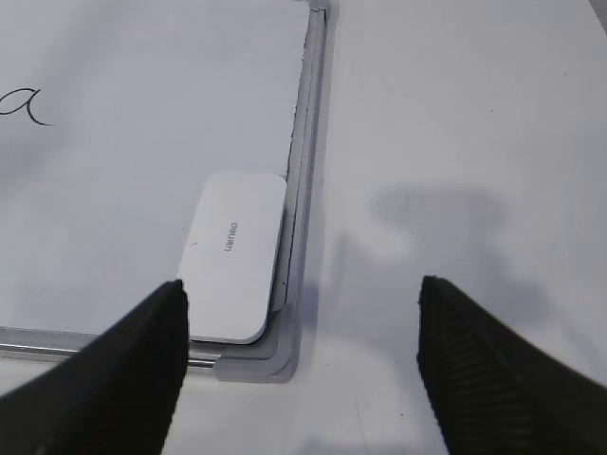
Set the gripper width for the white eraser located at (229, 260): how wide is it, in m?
0.060 m.
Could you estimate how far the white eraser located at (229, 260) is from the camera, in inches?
11.9 in.
